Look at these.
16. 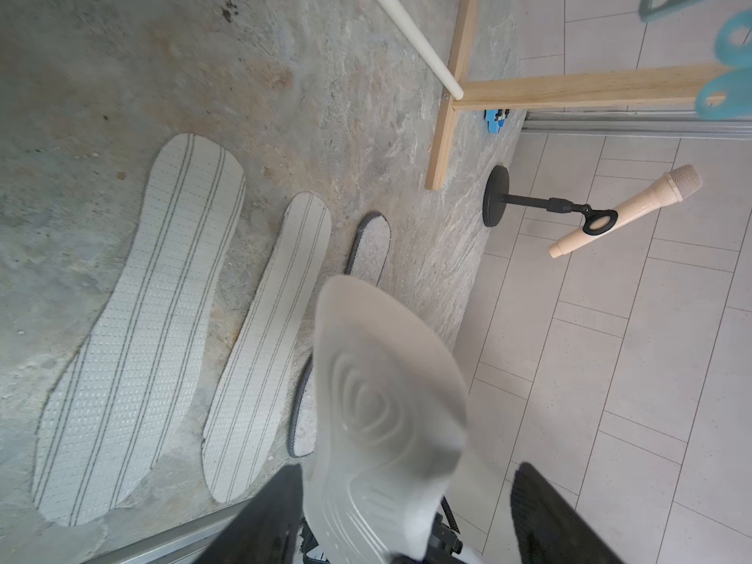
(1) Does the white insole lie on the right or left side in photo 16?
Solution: left
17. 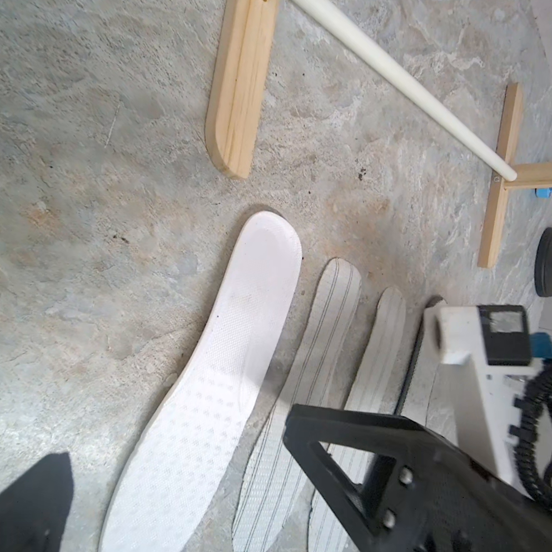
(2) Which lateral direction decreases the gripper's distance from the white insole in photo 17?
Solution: left
